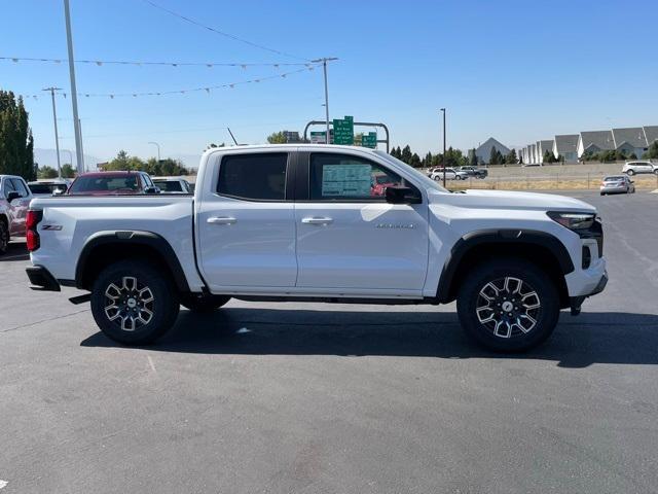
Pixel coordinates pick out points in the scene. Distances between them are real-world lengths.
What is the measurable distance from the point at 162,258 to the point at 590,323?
465cm

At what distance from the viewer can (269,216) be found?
5.75 meters

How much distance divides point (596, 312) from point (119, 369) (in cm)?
536

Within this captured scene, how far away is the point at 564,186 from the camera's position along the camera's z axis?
5509 cm

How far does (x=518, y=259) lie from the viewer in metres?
5.55

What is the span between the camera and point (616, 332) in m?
6.22

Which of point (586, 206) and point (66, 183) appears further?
point (66, 183)

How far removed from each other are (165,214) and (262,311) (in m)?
2.17

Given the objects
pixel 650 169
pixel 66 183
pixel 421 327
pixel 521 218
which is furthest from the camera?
pixel 650 169

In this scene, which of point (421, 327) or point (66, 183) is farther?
point (66, 183)

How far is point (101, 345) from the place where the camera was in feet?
20.4

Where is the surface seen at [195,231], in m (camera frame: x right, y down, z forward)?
(-1.30, -0.16, 5.87)

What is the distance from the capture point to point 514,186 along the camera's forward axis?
5466 centimetres

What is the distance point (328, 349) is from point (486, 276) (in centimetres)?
168

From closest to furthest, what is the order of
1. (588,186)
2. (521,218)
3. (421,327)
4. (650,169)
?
(521,218), (421,327), (588,186), (650,169)

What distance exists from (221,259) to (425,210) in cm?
201

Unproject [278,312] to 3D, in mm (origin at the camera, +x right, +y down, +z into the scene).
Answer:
(-637, 817, 7531)

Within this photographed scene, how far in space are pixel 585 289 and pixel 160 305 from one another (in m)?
4.02

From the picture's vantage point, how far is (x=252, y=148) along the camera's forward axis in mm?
6023

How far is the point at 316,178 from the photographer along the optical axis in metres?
5.84

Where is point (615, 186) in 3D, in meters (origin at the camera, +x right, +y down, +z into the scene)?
(18.78, -3.95, 39.47)

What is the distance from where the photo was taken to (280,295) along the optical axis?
19.3 feet

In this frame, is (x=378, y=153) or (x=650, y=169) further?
(x=650, y=169)
